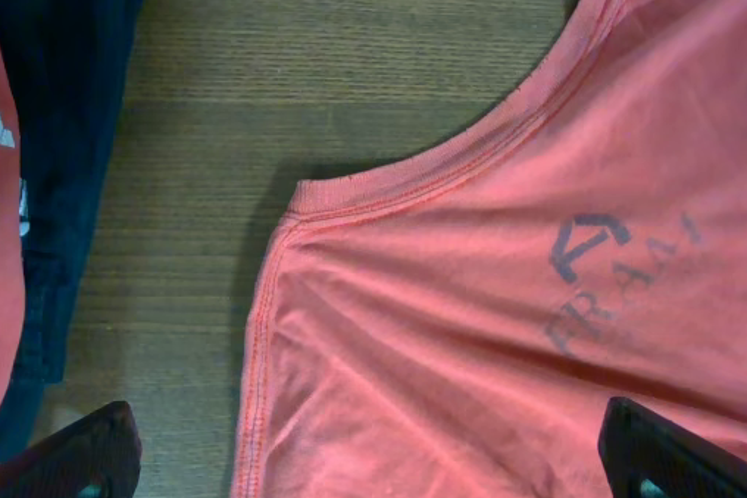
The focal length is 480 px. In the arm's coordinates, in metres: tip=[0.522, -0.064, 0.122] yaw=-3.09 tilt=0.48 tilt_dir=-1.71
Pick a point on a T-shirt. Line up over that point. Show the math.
T-shirt: pixel (583, 260)
Where the gripper would land: (343, 333)
Gap right in the image ≈ 0.116 m
Gap up in the image ≈ 0.035 m
Image right, in the arm's axes = (cos(yaw), sin(yaw)) = (cos(-3.09), sin(-3.09)) = (-0.999, -0.052)
Image up, in the arm's axes = (-sin(yaw), cos(yaw)) = (0.052, -0.999)
Move = gap right × image right + gap up × image up = 0.116 × (-0.999, -0.052) + 0.035 × (0.052, -0.999) = (-0.114, -0.041) m
Target = tip + move = (0.522, -0.064) + (-0.114, -0.041) = (0.408, -0.105) m
Distance to move = √((-0.114)² + (-0.041)²) = 0.121 m
Lined up before moving (within 0.02 m)? 0.121 ≥ 0.02, so no
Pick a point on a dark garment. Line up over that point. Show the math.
Dark garment: pixel (63, 28)
Where the gripper would land: (343, 333)
Gap right in the image ≈ -0.103 m
Gap up in the image ≈ 0.114 m
Image right, in the arm's axes = (cos(yaw), sin(yaw)) = (cos(-3.09), sin(-3.09)) = (-0.999, -0.052)
Image up, in the arm's axes = (-sin(yaw), cos(yaw)) = (0.052, -0.999)
Move = gap right × image right + gap up × image up = -0.103 × (-0.999, -0.052) + 0.114 × (0.052, -0.999) = (0.109, -0.109) m
Target = tip + move = (0.522, -0.064) + (0.109, -0.109) = (0.631, -0.173) m
Distance to move = √(0.109² + (-0.109)²) = 0.154 m
Lined up before moving (within 0.02 m)? 0.154 ≥ 0.02, so no
